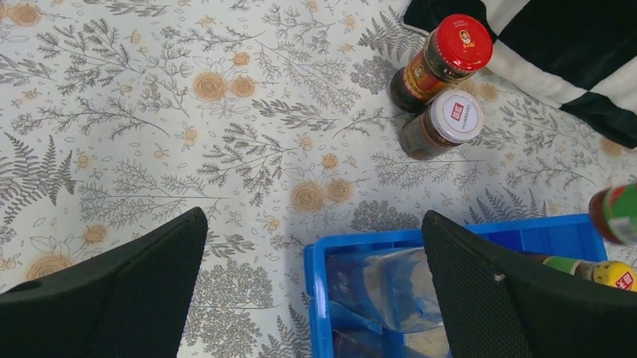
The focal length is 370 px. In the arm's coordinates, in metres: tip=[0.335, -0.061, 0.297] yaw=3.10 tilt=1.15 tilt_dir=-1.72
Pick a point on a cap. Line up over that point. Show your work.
Cap: at (456, 113)
Going straight down, the gripper lands at: (260, 249)
Offset right in the image ≈ 0.203 m
Offset up in the image ≈ 0.147 m
Image right, in the arm's axes = (cos(yaw), sin(yaw)) = (cos(3.10), sin(3.10)) = (-0.999, 0.042)
Image up, in the arm's axes = (-sin(yaw), cos(yaw)) = (-0.042, -0.999)
Move = offset right · image right + offset up · image up = 0.203 · (-0.999, 0.042) + 0.147 · (-0.042, -0.999) = (-0.209, -0.138) m
Target = tip + move = (0.335, -0.061) + (-0.209, -0.138) = (0.126, -0.199) m
Length of the move = √((-0.209)² + (-0.138)²) = 0.250 m
Lined up before moving (within 0.02 m)? 0.250 ≥ 0.02, so no
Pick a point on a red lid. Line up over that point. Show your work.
Red lid: at (464, 40)
Going straight down, the gripper lands at: (260, 249)
Offset right in the image ≈ 0.193 m
Offset up in the image ≈ 0.210 m
Image right, in the arm's axes = (cos(yaw), sin(yaw)) = (cos(3.10), sin(3.10)) = (-0.999, 0.042)
Image up, in the arm's axes = (-sin(yaw), cos(yaw)) = (-0.042, -0.999)
Move = offset right · image right + offset up · image up = 0.193 · (-0.999, 0.042) + 0.210 · (-0.042, -0.999) = (-0.202, -0.202) m
Target = tip + move = (0.335, -0.061) + (-0.202, -0.202) = (0.133, -0.263) m
Length of the move = √((-0.202)² + (-0.202)²) = 0.286 m
Lined up before moving (within 0.02 m)? 0.286 ≥ 0.02, so no
